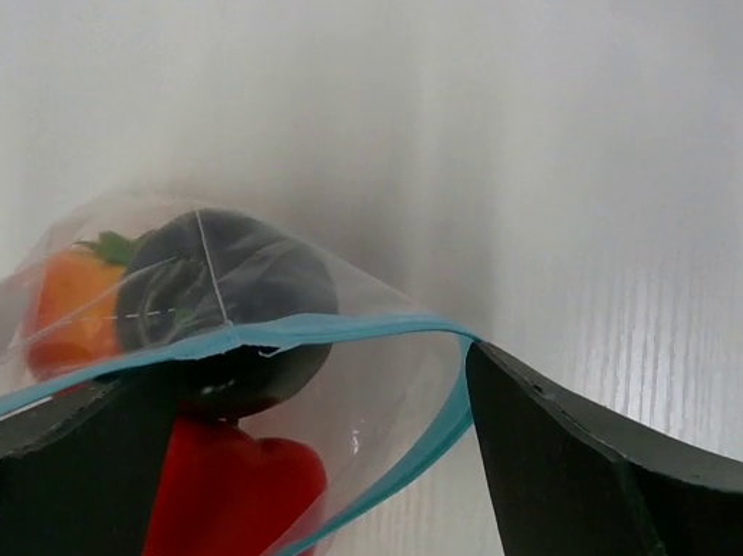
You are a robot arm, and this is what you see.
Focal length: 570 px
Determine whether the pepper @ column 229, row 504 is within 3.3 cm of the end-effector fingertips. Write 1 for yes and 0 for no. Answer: 0
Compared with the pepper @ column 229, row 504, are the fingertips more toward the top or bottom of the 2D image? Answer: top
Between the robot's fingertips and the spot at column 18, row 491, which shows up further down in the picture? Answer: the spot at column 18, row 491
